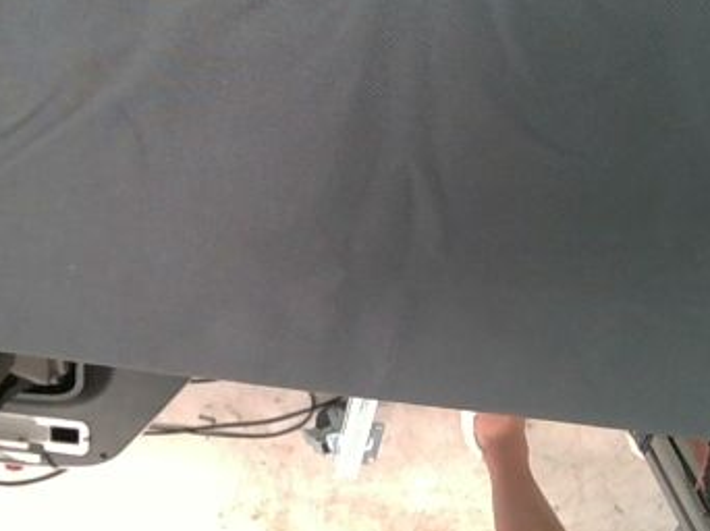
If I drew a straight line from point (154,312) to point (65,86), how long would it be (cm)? 7.8
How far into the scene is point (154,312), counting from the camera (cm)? 25.4
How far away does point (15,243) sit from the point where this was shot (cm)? 23.7
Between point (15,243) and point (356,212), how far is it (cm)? 10.5
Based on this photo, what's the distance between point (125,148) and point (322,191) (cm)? 5.9
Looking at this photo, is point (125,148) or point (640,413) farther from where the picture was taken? point (640,413)
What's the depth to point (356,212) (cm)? 24.1
